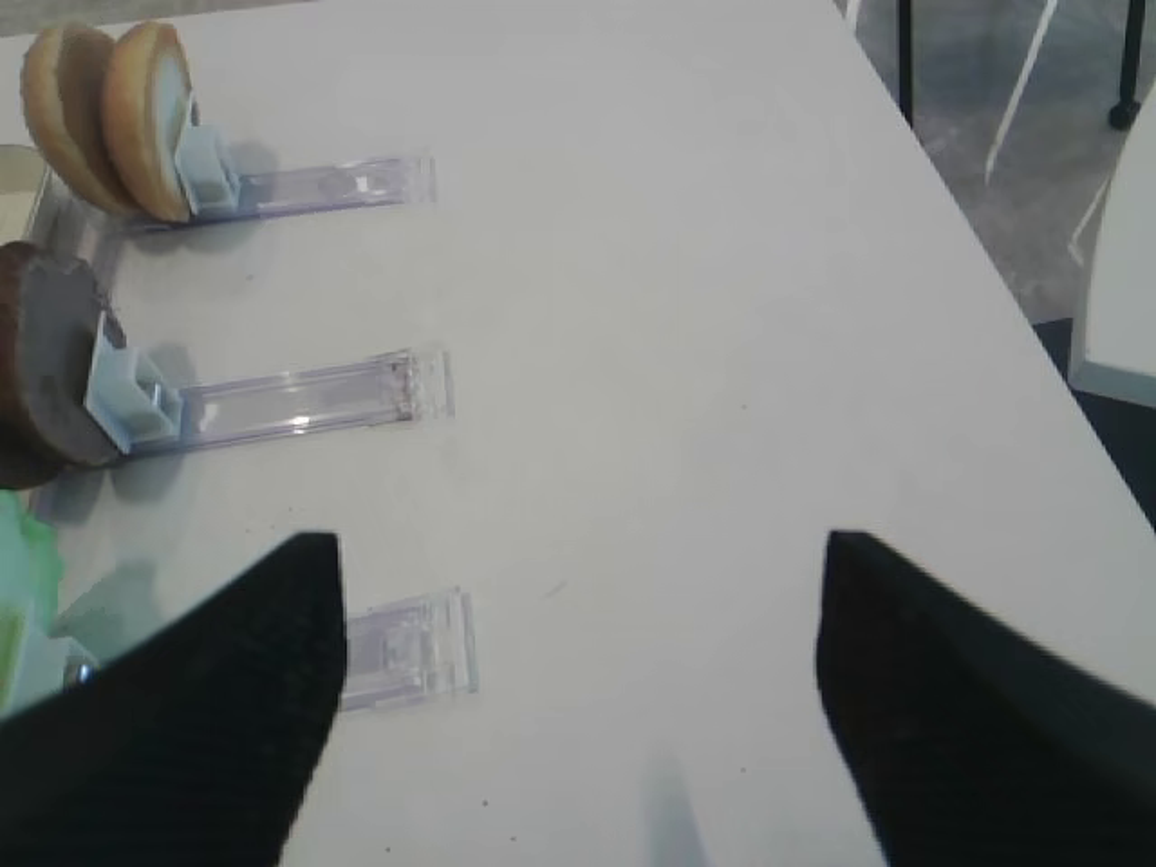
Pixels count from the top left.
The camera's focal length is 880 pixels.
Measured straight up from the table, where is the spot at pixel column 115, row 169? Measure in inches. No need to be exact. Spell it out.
two inches
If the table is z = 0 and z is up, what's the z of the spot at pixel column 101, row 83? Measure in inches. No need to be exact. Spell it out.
three inches
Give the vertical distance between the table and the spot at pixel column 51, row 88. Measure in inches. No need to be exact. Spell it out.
four inches
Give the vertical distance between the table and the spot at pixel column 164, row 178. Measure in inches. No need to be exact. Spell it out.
two inches
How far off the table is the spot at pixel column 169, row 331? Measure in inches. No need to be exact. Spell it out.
zero inches
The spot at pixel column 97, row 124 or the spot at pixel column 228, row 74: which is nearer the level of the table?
the spot at pixel column 228, row 74
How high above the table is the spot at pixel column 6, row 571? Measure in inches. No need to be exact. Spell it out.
two inches
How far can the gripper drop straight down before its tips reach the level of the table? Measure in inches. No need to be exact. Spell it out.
eight inches
